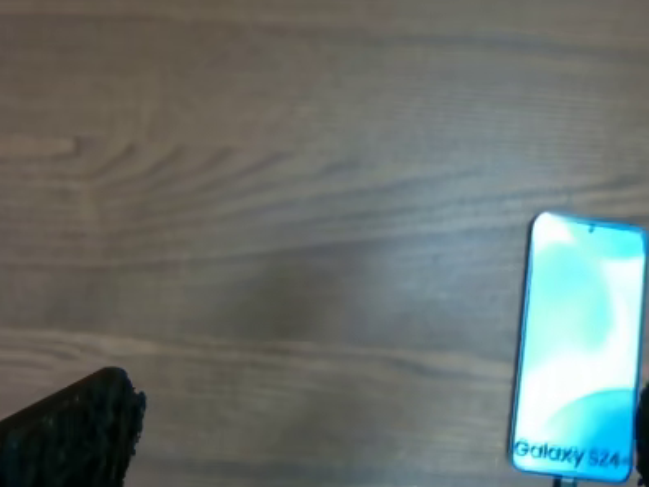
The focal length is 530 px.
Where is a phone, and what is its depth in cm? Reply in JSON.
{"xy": [587, 254], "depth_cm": 33.9}
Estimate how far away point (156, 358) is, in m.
0.328
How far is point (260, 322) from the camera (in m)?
0.333
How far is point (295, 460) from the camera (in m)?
0.323
